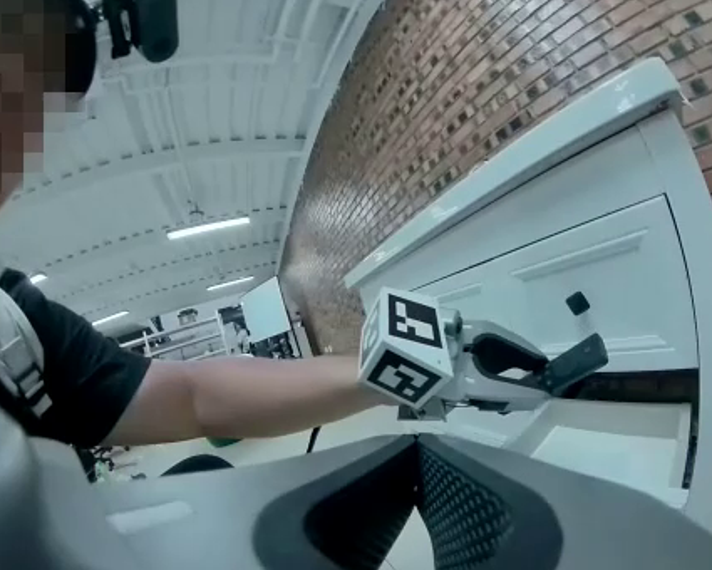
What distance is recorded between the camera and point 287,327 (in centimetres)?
403.1

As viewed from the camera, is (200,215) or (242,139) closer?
(242,139)

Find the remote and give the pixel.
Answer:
[583, 359]

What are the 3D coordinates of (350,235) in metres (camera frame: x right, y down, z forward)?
(-0.048, -0.422, 2.191)

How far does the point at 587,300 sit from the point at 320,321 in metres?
3.675

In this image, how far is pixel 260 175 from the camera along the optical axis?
347.1 centimetres

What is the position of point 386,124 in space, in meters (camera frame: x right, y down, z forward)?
(0.145, -0.972, 1.422)

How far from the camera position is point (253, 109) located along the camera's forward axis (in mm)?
2469

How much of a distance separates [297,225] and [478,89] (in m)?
3.551

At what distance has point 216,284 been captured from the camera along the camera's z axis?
5409mm

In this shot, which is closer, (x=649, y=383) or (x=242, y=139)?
(x=649, y=383)

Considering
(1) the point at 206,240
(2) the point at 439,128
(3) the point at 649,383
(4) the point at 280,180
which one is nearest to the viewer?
(3) the point at 649,383

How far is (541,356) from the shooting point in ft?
0.719

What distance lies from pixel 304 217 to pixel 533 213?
138.26 inches

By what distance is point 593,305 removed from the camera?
0.832ft

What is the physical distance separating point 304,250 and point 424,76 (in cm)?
315.5

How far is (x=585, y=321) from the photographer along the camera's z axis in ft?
0.877

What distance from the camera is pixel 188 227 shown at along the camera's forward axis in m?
4.026
